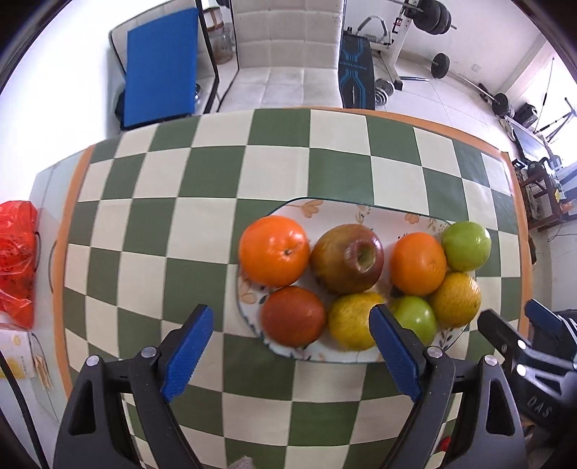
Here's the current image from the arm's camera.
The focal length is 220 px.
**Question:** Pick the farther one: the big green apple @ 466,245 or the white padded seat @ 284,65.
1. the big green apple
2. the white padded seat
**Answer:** 2

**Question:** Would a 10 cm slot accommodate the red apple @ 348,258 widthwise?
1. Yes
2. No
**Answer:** 1

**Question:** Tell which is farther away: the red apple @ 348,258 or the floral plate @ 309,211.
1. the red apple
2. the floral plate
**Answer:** 2

